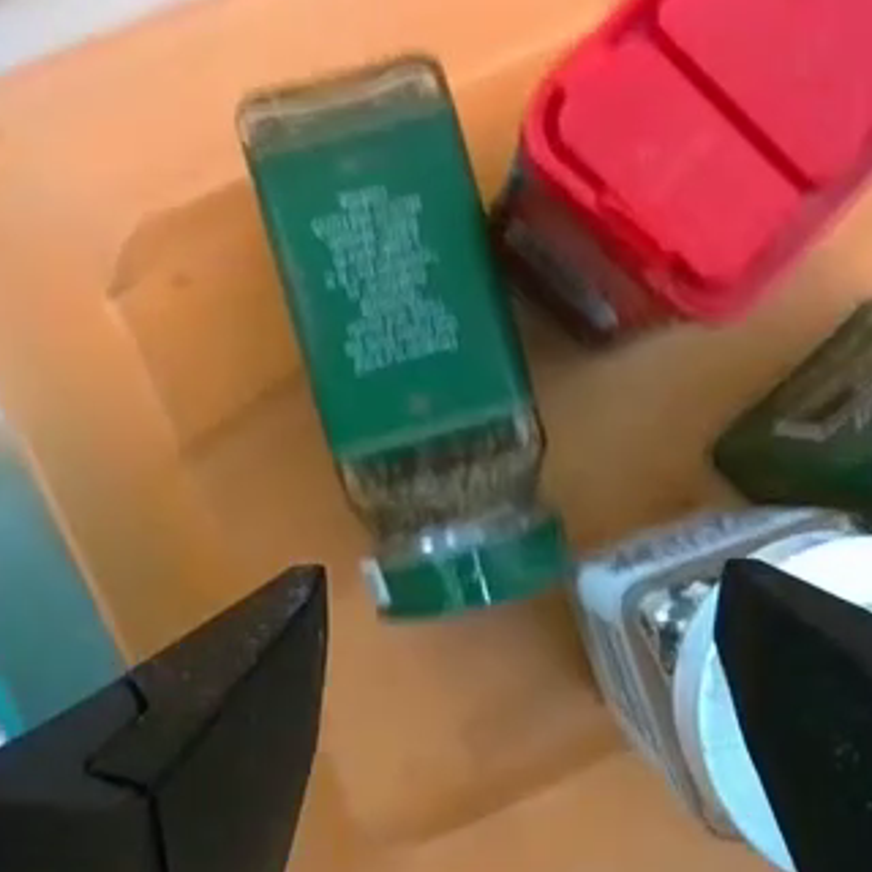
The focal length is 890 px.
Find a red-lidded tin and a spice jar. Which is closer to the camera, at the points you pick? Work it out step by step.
Red-lidded tin: pixel (734, 99), depth ≈ 12.3 cm
Spice jar: pixel (352, 140), depth ≈ 15.8 cm
Comparison: 12.3 < 15.8
Closer to the camera: red-lidded tin
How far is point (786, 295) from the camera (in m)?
0.21
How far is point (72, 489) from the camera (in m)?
0.20
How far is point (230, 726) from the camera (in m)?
0.07
